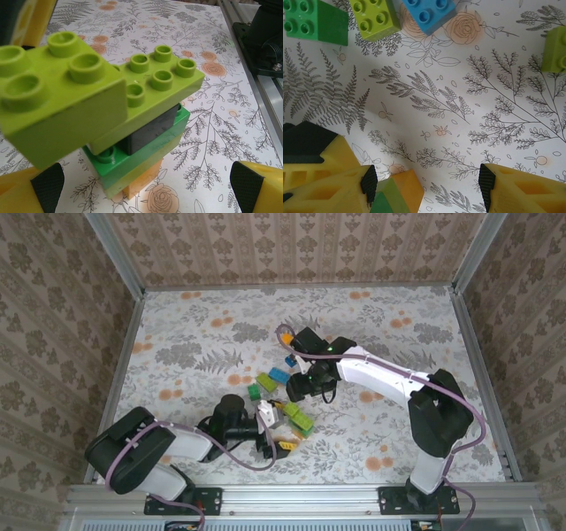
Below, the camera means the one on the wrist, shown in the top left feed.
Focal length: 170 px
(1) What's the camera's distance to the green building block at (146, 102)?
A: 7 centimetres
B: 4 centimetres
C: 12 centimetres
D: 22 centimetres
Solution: A
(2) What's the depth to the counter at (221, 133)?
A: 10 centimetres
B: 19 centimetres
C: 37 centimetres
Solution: B
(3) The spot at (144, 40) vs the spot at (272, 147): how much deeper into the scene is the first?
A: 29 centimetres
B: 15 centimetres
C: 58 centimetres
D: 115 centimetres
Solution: B
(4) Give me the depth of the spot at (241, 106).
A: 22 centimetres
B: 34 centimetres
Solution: A
